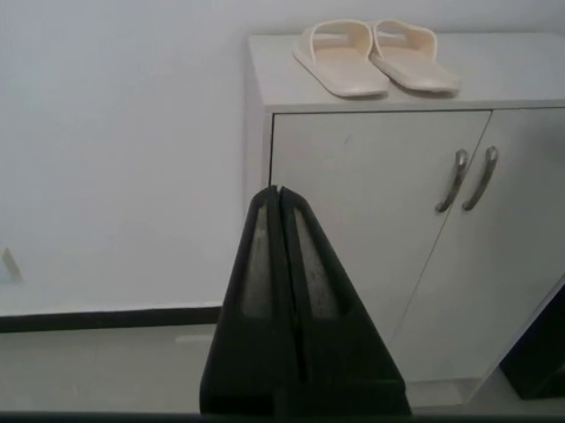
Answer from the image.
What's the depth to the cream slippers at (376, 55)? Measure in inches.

17.6 inches

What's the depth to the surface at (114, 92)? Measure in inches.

23.2 inches

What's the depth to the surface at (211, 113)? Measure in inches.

25.1 inches

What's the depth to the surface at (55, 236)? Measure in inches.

28.9 inches

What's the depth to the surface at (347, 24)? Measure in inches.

17.5 inches

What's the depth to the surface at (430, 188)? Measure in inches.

18.6 inches

